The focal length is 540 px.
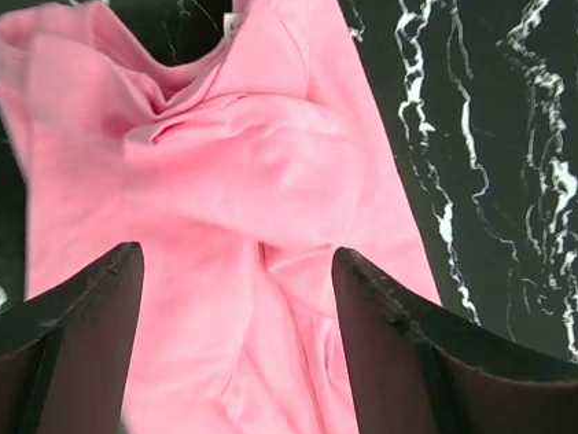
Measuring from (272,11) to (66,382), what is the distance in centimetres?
20.6

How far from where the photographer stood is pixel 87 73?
219 mm

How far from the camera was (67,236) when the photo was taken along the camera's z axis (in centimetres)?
25.9

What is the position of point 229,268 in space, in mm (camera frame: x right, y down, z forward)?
(-32, 28, 290)

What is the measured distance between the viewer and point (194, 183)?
23.8 cm

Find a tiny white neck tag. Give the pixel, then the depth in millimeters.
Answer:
(228, 22), 248 millimeters

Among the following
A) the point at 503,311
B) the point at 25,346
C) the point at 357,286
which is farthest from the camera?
the point at 503,311

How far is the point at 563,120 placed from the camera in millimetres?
431

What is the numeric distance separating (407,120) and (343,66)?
0.07 meters

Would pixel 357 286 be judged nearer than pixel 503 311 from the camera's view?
Yes

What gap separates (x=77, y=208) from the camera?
0.851ft

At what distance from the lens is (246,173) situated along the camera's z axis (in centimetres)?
24.9

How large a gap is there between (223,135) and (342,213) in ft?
0.27

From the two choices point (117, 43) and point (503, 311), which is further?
point (503, 311)

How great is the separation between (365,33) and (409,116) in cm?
6.2

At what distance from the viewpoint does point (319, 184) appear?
273mm

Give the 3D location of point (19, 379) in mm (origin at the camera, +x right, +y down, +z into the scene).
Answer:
(-37, 22, 72)

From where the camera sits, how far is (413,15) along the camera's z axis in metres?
0.35
